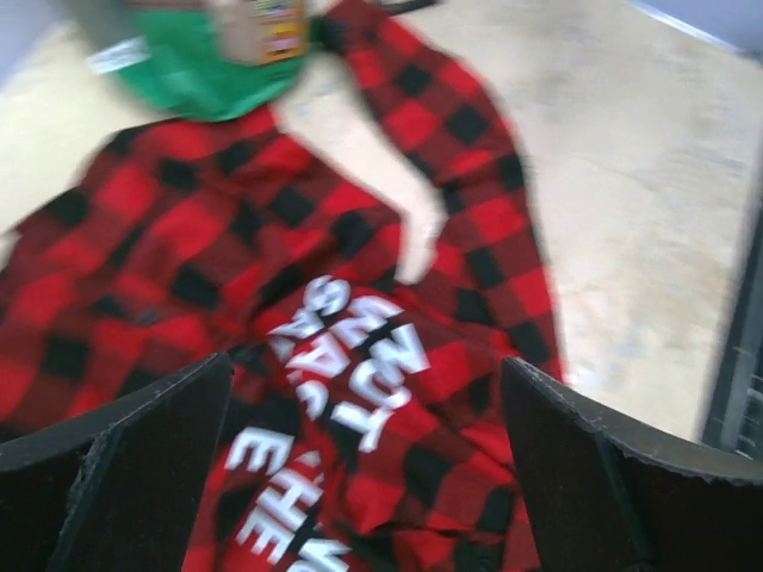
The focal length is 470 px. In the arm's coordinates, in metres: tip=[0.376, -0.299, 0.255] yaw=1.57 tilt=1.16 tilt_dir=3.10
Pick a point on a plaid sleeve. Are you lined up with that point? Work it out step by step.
Plaid sleeve: pixel (485, 286)
Spot straight below the gripper: (348, 403)
Gap right in the image: about 0.119 m
Gap up in the image: about 0.105 m
Image right, in the arm's axes = (cos(yaw), sin(yaw)) = (cos(1.57), sin(1.57)) = (0.001, 1.000)
Image up, in the arm's axes = (-sin(yaw), cos(yaw)) = (-1.000, 0.001)
Move = gap right * image right + gap up * image up = 0.119 * (0.001, 1.000) + 0.105 * (-1.000, 0.001) = (-0.105, 0.119) m
Goal = tip + move = (0.376, -0.299) + (-0.105, 0.119) = (0.271, -0.180) m
Length of the move = sqrt((-0.105)^2 + 0.119^2) = 0.159 m
Lined up (within 0.02 m)? 0.159 >= 0.02, so no
